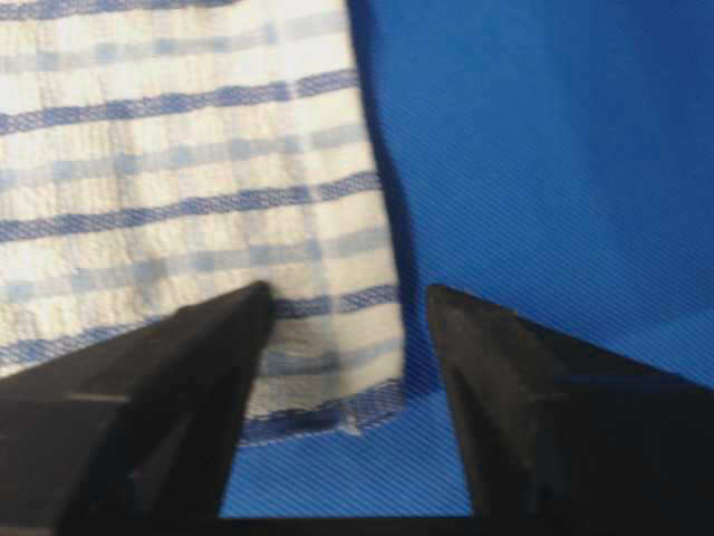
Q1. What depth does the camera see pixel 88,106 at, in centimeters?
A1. 17.2 cm

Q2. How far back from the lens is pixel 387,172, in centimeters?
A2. 18.5 cm

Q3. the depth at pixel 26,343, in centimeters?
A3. 16.5 cm

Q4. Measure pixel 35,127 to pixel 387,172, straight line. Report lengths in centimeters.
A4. 8.5 cm

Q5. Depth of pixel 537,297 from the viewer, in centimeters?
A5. 18.6 cm

